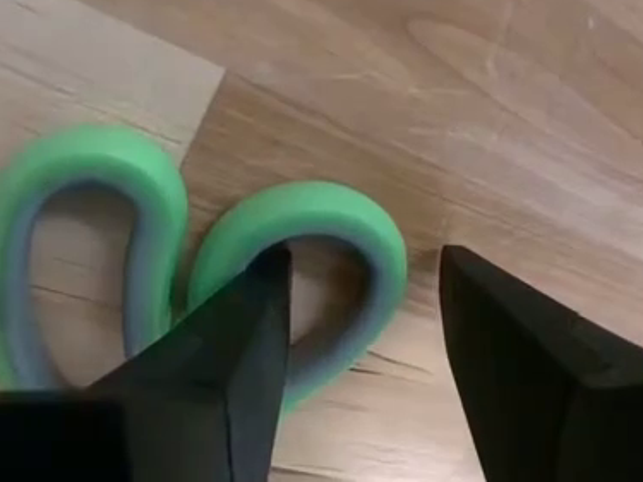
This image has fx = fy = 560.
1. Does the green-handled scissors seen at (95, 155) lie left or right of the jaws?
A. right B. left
B.
